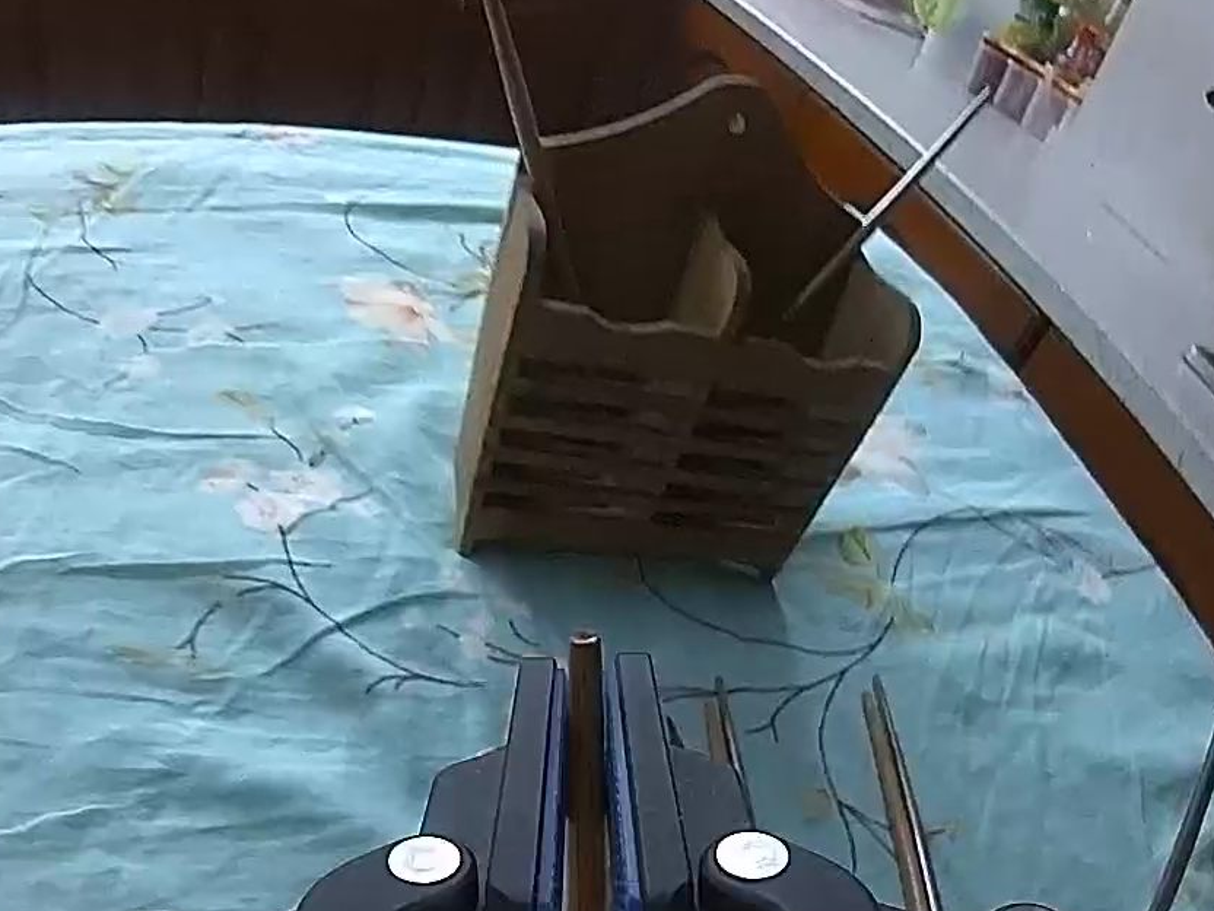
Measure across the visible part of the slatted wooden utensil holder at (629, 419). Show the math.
Physical size ≈ 18.8 cm
Edges: (675, 557), (713, 79)
Size in pixels = √((713 - 675)² + (557 - 79)²) = 480 px
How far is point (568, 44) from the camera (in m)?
1.323
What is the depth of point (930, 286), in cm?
66.4
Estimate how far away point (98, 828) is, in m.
0.225
